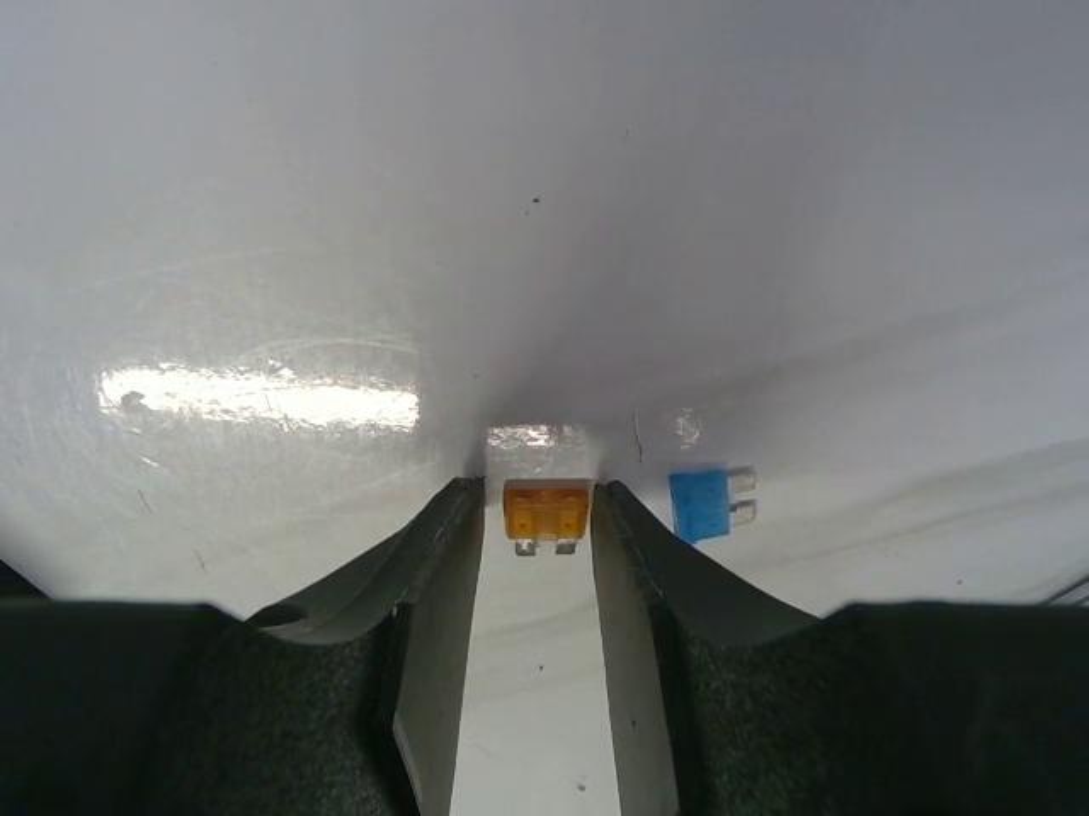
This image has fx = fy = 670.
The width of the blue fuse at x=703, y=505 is 19 mm.
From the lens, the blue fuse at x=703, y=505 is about 150 mm away.
